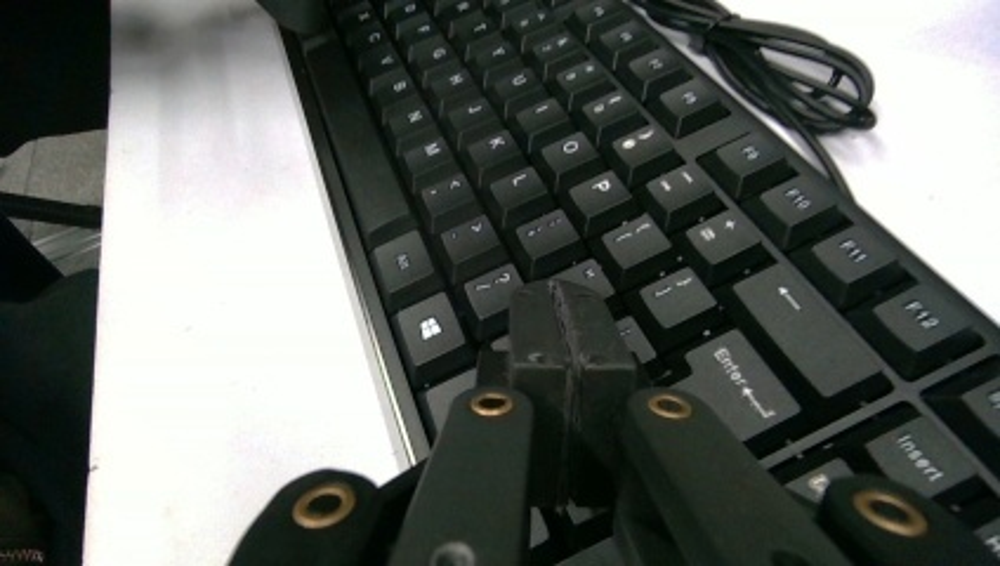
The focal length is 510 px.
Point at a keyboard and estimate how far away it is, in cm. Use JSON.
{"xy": [538, 152], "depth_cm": 15.8}
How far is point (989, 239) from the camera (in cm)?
13.8
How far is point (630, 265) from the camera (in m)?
0.130
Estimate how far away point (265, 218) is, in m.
0.190
